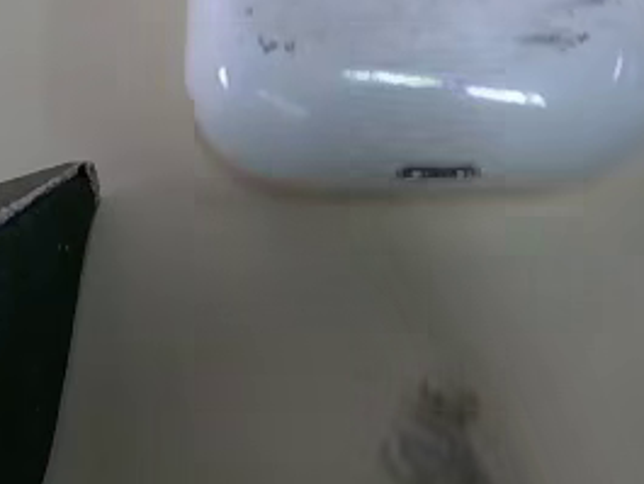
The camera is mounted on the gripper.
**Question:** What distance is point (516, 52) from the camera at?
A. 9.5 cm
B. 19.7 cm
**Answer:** A

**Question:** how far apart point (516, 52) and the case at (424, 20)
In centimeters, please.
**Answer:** 1.0 cm.

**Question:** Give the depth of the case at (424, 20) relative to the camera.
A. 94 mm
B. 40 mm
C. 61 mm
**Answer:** A

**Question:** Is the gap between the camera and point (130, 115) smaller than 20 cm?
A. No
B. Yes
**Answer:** B

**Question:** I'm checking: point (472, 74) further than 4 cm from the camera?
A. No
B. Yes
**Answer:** B

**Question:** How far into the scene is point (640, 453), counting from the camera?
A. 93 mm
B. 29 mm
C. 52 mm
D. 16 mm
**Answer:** A

